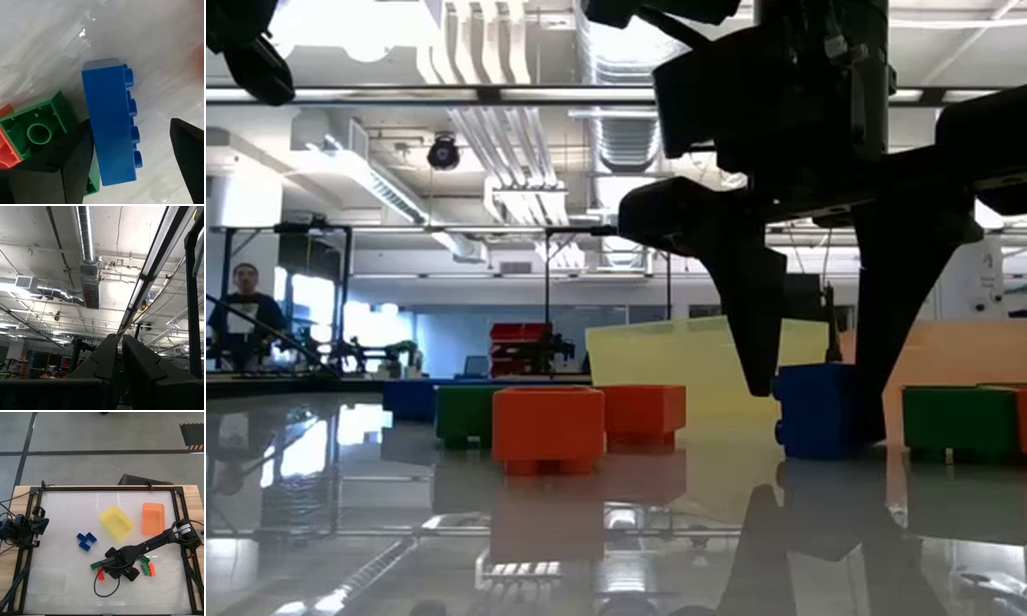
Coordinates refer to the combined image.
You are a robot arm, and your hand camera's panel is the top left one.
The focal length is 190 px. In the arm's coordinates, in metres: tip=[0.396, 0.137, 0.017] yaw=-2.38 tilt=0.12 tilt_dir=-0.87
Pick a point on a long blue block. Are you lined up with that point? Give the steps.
Long blue block: at (111, 124)
Where the gripper would land: (137, 128)
Offset right in the picture: about -0.015 m
Offset up in the picture: about 0.007 m
Picture right, in the arm's axes = (cos(yaw), sin(yaw)) = (cos(-2.38), sin(-2.38)) = (-0.724, -0.690)
Picture up, in the arm's axes = (-sin(yaw), cos(yaw)) = (0.690, -0.724)
Move = offset right * picture right + offset up * picture up = -0.015 * (-0.724, -0.690) + 0.007 * (0.690, -0.724) = (0.016, 0.005) m
Goal = tip + move = (0.396, 0.137) + (0.016, 0.005) = (0.412, 0.142) m
Length of the move = sqrt(0.016^2 + 0.005^2) = 0.017 m
Lined up (within 0.02 m)? 0.017 < 0.02, so yes
